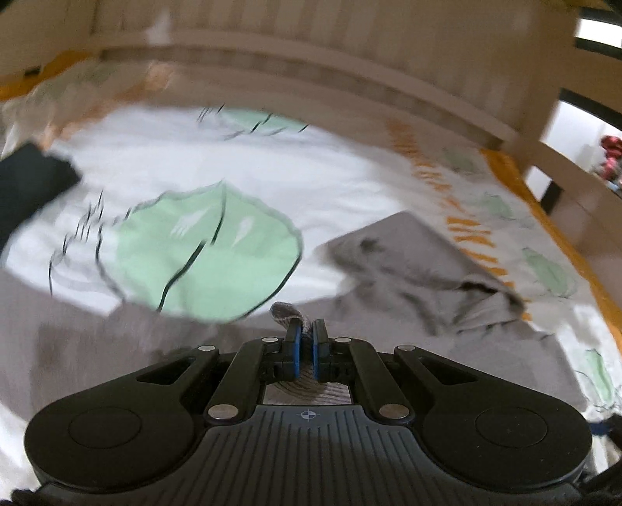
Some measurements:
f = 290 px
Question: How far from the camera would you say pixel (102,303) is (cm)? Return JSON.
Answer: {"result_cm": 20.5}

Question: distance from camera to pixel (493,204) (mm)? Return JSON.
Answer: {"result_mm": 656}

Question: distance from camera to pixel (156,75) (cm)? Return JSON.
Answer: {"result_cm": 72.4}

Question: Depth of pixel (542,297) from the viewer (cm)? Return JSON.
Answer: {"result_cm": 38.3}

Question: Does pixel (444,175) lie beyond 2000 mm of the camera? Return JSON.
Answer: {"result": false}

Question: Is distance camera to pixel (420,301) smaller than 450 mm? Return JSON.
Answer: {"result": true}

